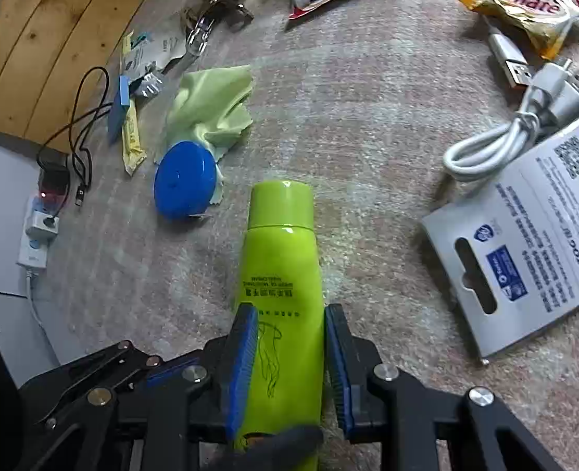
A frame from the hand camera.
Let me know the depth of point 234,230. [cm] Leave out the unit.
16.4
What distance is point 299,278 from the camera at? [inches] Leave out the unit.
4.4
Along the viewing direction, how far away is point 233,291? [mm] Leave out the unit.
157
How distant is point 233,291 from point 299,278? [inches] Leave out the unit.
2.2
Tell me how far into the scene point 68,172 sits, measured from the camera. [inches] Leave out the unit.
14.6
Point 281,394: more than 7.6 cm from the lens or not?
Yes.
